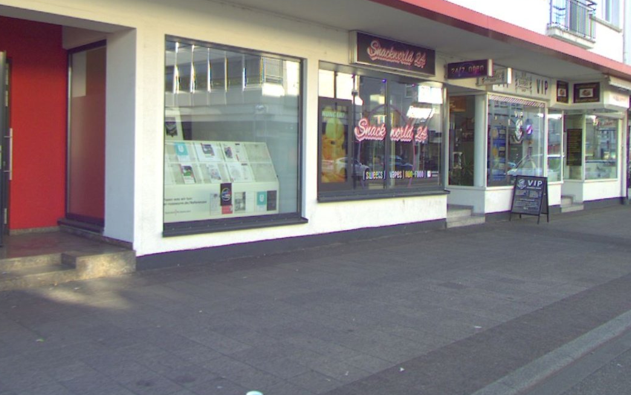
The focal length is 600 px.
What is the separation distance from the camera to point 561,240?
11.2 m

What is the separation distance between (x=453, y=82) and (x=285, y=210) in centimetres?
519

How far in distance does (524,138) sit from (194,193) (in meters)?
10.8

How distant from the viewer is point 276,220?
28.4 ft

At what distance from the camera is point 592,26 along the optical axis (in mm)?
18153

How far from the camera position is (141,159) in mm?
6887

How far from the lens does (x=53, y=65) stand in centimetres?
787

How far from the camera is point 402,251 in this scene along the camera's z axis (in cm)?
924

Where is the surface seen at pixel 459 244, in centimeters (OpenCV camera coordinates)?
(224, 70, 1018)

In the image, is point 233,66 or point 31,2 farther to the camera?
point 233,66

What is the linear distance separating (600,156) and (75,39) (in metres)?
18.4

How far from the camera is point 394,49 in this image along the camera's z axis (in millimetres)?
10479

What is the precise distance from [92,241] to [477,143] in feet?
30.6

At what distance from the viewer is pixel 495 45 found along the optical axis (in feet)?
38.6

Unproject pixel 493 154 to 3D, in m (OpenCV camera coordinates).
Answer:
(3.88, -0.95, 14.15)

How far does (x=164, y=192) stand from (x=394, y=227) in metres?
5.04

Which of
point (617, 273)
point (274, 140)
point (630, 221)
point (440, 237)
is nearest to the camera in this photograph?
point (617, 273)

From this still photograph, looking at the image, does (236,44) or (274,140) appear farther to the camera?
(274,140)

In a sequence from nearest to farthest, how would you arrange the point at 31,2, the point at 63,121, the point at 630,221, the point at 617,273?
the point at 31,2, the point at 63,121, the point at 617,273, the point at 630,221

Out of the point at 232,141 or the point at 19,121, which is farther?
the point at 232,141

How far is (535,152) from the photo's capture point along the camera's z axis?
16.2m

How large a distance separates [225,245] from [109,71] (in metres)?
2.64

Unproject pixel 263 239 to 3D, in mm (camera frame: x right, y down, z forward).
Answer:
(-752, 572, 8499)
